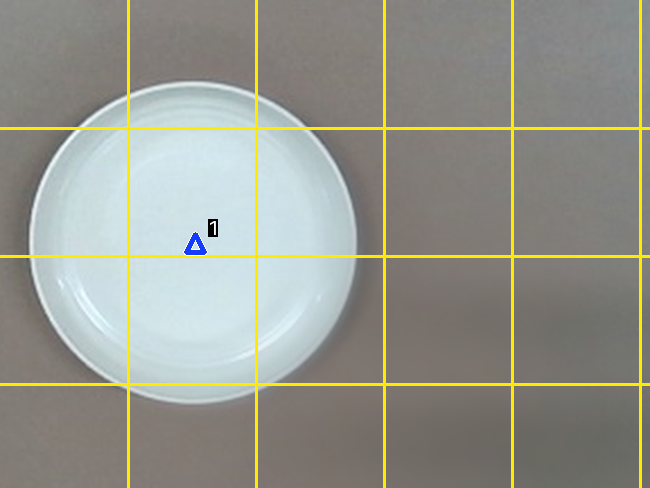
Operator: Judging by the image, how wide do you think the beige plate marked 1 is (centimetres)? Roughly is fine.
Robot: About 20 cm
